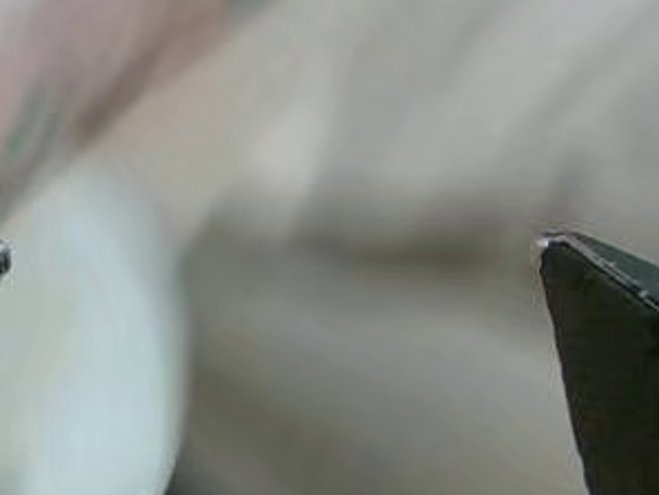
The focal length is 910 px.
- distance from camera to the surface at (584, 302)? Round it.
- 11 cm
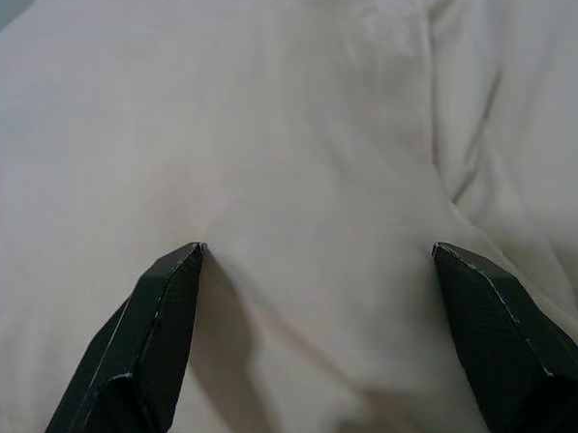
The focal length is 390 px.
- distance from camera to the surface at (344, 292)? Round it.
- 10 cm
